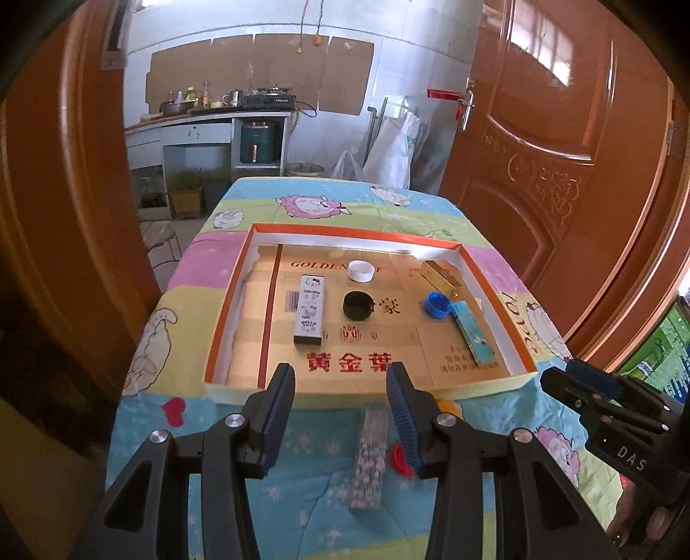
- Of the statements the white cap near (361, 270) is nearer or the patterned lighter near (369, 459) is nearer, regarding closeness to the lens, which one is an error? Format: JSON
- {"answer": "the white cap is nearer"}
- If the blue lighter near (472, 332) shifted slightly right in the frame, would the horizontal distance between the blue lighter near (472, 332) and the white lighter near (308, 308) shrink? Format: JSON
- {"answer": "no"}
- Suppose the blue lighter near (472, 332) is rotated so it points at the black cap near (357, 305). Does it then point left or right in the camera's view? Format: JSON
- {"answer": "left"}
